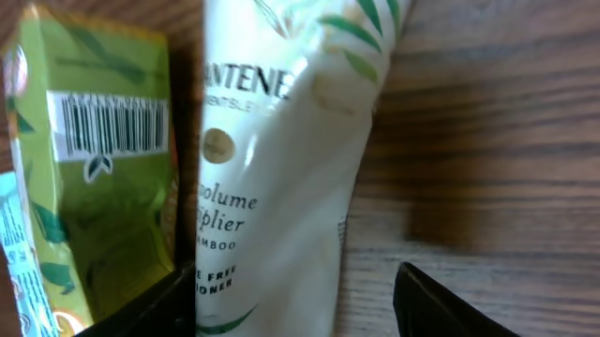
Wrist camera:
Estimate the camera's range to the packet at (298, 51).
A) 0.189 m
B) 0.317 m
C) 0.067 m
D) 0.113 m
C)
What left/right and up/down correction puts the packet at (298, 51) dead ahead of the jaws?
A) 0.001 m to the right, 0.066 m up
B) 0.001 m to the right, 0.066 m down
A)
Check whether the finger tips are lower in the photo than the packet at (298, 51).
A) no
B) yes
B)
